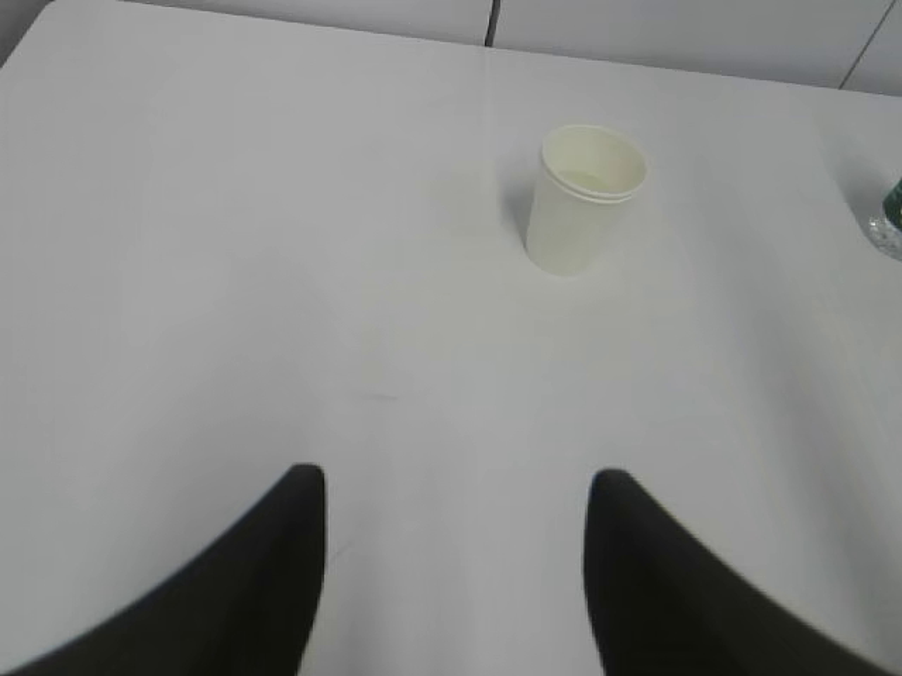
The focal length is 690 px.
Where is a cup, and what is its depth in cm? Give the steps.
Pixel: (594, 169)
Opposite edges: (532, 259), (612, 131)
Apparent size = sqrt((612 - 532)**2 + (259 - 131)**2) = 151 px
Actual size ~ 9.8 cm
Distance = focal length * actual size / apparent size = 690 * 9.8 / 151 = 44.8 cm
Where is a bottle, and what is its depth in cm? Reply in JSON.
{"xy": [881, 233], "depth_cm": 56.1}
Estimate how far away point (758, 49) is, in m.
0.697
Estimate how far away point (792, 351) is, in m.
0.459
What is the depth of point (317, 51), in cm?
61.9
